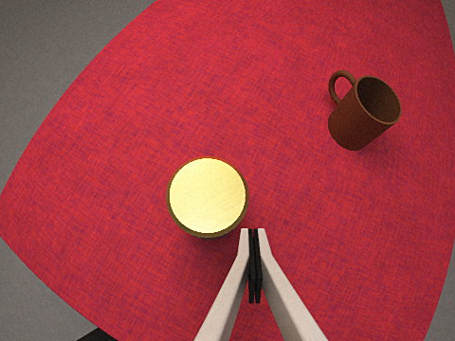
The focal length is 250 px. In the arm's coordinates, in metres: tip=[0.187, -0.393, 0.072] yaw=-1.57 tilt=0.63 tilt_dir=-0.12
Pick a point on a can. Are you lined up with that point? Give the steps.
Can: at (208, 197)
Going straight down, the gripper lands at: (233, 244)
Gap right in the picture ≈ -0.031 m
Gap up in the picture ≈ 0.037 m
Picture right, in the arm's axes = (cos(yaw), sin(yaw)) = (cos(-1.57), sin(-1.57)) = (0.001, -1.000)
Picture up, in the arm's axes = (-sin(yaw), cos(yaw)) = (1.000, 0.001)
Move = gap right * picture right + gap up * picture up = -0.031 * (0.001, -1.000) + 0.037 * (1.000, 0.001) = (0.037, 0.031) m
Goal = tip + move = (0.187, -0.393) + (0.037, 0.031) = (0.224, -0.362) m
Distance to move = sqrt(0.037^2 + 0.031^2) = 0.048 m
Lined up (within 0.02 m)? 0.048 >= 0.02, so no
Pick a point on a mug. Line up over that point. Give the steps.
Mug: at (354, 117)
Going straight down, the gripper lands at: (233, 244)
Gap right in the picture ≈ 0.151 m
Gap up in the picture ≈ 0.156 m
Picture right, in the arm's axes = (cos(yaw), sin(yaw)) = (cos(-1.57), sin(-1.57)) = (0.001, -1.000)
Picture up, in the arm's axes = (-sin(yaw), cos(yaw)) = (1.000, 0.001)
Move = gap right * picture right + gap up * picture up = 0.151 * (0.001, -1.000) + 0.156 * (1.000, 0.001) = (0.156, -0.151) m
Goal = tip + move = (0.187, -0.393) + (0.156, -0.151) = (0.343, -0.544) m
Distance to move = sqrt(0.156^2 + (-0.151)^2) = 0.217 m
Already lined up (within 0.02 m)? 0.217 >= 0.02, so no
